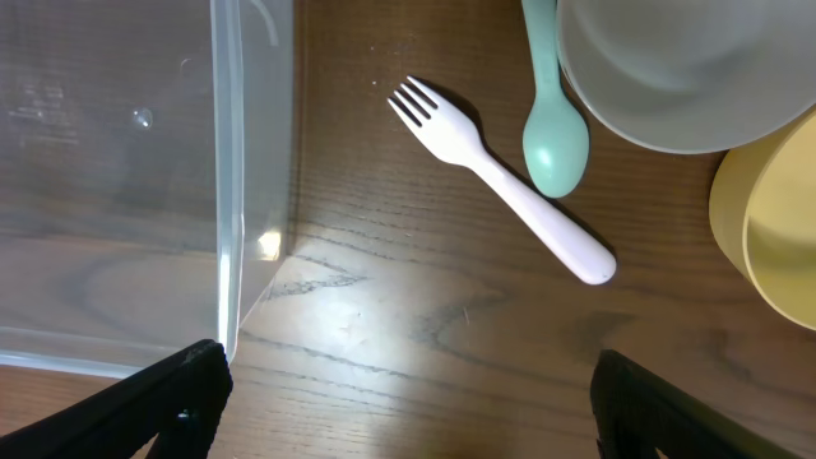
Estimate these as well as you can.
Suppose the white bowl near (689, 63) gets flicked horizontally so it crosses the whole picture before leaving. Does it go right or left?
Left.
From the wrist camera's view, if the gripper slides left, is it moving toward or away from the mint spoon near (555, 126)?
Away from.
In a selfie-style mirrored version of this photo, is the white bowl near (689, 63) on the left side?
Yes.
